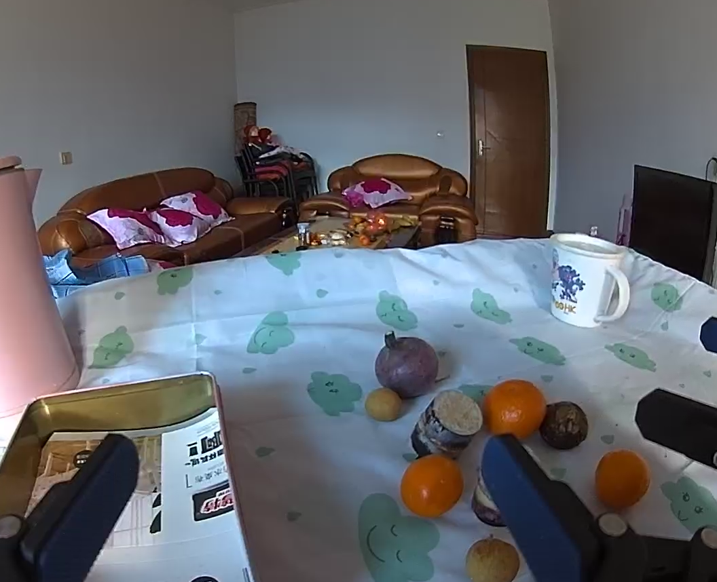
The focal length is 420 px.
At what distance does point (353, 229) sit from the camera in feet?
7.405

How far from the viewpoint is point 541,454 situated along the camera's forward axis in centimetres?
26.0

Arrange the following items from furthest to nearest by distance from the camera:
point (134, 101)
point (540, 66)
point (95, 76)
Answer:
point (540, 66)
point (134, 101)
point (95, 76)

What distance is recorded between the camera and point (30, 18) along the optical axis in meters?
1.667

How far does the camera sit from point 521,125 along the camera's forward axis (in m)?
3.974

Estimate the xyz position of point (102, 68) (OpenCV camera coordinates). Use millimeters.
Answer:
(-1920, -1804, 2445)

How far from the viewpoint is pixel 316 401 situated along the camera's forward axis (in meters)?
0.323

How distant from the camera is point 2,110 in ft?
5.505

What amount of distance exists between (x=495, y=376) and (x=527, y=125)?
14.408ft

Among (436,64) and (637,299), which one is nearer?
(637,299)

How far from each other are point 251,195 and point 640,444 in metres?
4.283

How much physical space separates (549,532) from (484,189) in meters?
4.551

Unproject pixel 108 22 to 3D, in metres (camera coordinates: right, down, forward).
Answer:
(-1.906, -2.245, 2.378)

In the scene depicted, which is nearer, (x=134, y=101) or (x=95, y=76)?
(x=95, y=76)

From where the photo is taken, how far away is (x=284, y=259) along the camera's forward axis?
49.5 cm

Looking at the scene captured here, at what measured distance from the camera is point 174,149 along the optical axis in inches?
135.92

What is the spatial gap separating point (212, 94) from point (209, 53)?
0.501 meters

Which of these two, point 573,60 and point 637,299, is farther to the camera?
point 573,60

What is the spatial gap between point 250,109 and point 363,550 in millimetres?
4948

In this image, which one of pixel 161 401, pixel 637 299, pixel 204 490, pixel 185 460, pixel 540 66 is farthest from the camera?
pixel 540 66

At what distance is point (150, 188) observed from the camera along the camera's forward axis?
9.283 feet

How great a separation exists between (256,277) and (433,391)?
24.7 centimetres

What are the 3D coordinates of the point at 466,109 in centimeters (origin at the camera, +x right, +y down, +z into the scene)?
(117.7, -192.4, 402.1)
